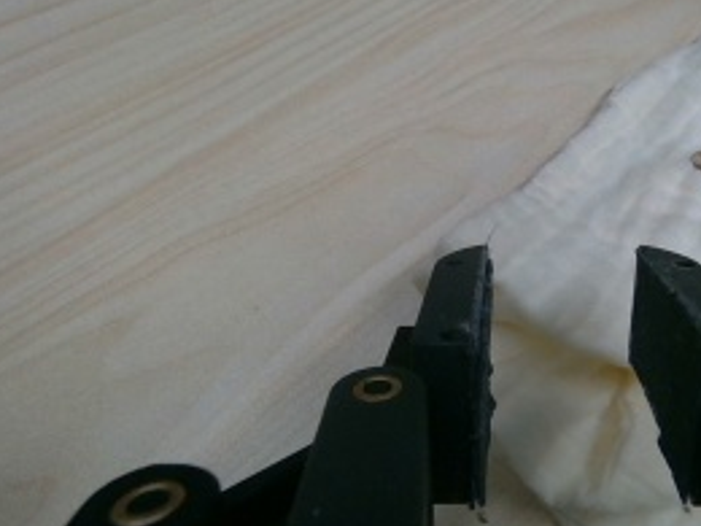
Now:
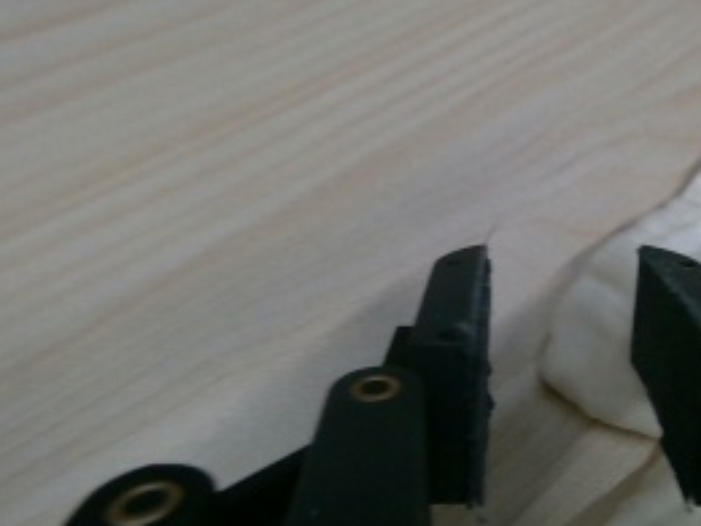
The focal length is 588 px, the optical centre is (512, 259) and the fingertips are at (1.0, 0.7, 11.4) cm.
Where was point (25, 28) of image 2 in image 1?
[28, 11]
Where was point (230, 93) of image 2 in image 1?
[192, 50]
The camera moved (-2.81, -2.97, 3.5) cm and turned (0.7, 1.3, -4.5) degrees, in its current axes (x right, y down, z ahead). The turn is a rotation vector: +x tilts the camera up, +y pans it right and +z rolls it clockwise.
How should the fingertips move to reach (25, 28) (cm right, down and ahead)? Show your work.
Same point in image 1: (28, 11)
Lens distortion: small
With the camera's turn undone = (28, 11) rotated by (-0.7, -1.3, 4.5) degrees = (29, -23)
Shift in y = -23 - 28 = -51 px
Pixels from centre = -23 - 259 = -282 px
Depth = (focal length * move down - pixels from centre * move ahead) / shift = (588 * (-2.97) - (-282) * 3.5) / (-51) = (-1746.36 - (-987)) / (-51) = -759.36 / (-51) = 14.9 cm
Right of the camera: about -12.5 cm
Down from the camera: about -6.0 cm
From the fingertips = (right, down, depth) - fingertips = (-12.5, -6.0, 14.9) - (1.0, 0.7, 11.4) = (-13.5, -6.7, 3.5) cm
Between the fingers? no
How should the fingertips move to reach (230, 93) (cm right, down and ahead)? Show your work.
Same point in image 1: (192, 50)
Lens distortion: small
With the camera's turn undone = (192, 50) rotated by (-0.7, -1.3, 4.5) degrees = (193, 30)
Shift in y = 30 - 93 = -63 px
Pixels from centre = 30 - 259 = -229 px
Depth = (focal length * move down - pixels from centre * move ahead) / shift = (588 * (-2.97) - (-229) * 3.5) / (-63) = (-1746.36 - (-801.5)) / (-63) = -944.86 / (-63) = 15.0 cm
Right of the camera = (x - centre x) * depth / focal length = (230 - 512) * 15.0 / 588 = -7.2 cm
Down from the camera = (y - centre y) * depth / focal length = (93 - 259) * 15.0 / 588 = -4.2 cm
From the fingertips = (right, down, depth) - fingertips = (-7.2, -4.2, 15.0) - (1.0, 0.7, 11.4) = (-8.2, -4.9, 3.6) cm
Between the fingers? no
